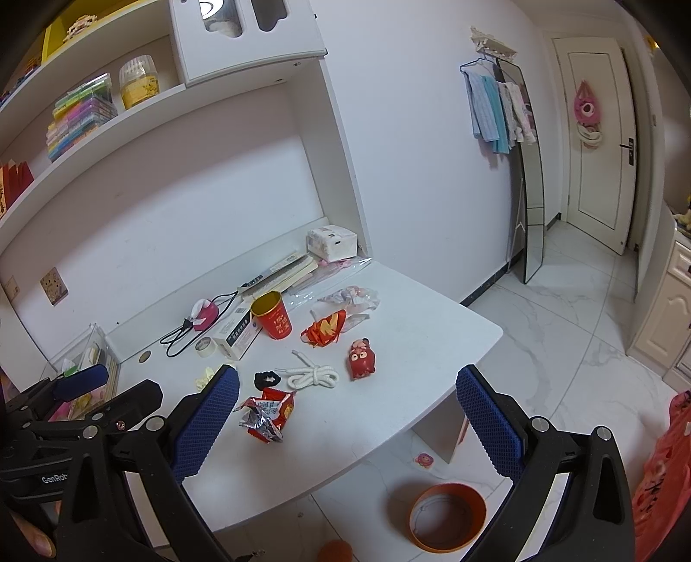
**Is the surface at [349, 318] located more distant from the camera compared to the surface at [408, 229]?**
no

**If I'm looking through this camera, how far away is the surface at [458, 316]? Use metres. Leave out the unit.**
0.460

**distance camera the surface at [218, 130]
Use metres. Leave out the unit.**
0.538

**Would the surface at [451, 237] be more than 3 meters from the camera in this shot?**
no

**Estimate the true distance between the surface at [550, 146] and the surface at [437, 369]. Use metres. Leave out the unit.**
2.485

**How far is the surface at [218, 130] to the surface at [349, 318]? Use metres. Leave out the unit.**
0.579

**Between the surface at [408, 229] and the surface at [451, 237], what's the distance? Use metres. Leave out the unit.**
0.302

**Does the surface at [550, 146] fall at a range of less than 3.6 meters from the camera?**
yes

